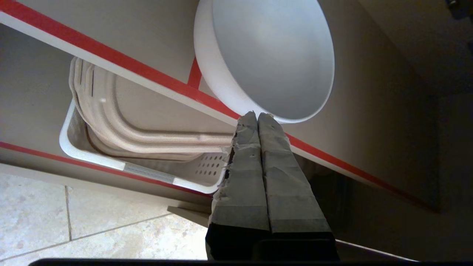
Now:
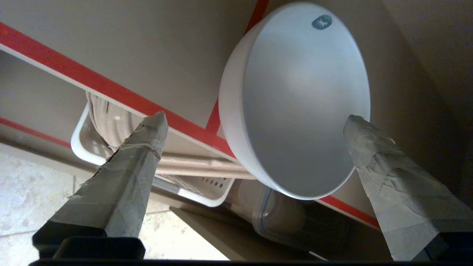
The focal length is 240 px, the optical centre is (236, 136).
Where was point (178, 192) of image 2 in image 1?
[173, 181]
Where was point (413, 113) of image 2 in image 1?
[381, 73]
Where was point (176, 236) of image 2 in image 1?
[178, 240]
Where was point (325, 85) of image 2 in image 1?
[290, 33]
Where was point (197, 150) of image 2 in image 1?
[184, 124]
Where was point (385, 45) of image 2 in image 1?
[344, 11]
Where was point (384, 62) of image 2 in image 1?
[346, 26]
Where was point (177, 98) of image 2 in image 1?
[157, 55]
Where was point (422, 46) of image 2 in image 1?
[378, 10]
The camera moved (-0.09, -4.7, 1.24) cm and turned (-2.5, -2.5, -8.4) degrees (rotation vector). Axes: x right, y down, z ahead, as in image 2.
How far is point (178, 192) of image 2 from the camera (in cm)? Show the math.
Match in image 1: (173, 181)
Lens distortion: small
Without the rotation = (173, 181) rotated by (2.5, 2.5, 8.4) degrees = (179, 161)
Shift in y = 161 − 192 = -31 px
Pixels from centre = 161 − 136 = 25 px
Depth = (focal length × move down − pixels from centre × move ahead) ÷ shift = (240 × (-4.7) − 25 × 1.24) ÷ (-31) = (-1128 − 31) ÷ (-31) = -1159 ÷ (-31) = 37.4 cm
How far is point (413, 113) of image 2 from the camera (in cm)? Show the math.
Match in image 1: (381, 73)
Lens distortion: small
Without the rotation = (381, 73) rotated by (2.5, 2.5, 8.4) degrees = (406, 83)
Shift in y = 83 − 113 = -30 px
Pixels from centre = 83 − 136 = -53 px
Depth = (focal length × move down − pixels from centre × move ahead) ÷ shift = (240 × (-4.7) − (-53) × 1.24) ÷ (-30) = (-1128 − (-65.72)) ÷ (-30) = -1062.28 ÷ (-30) = 35.4 cm
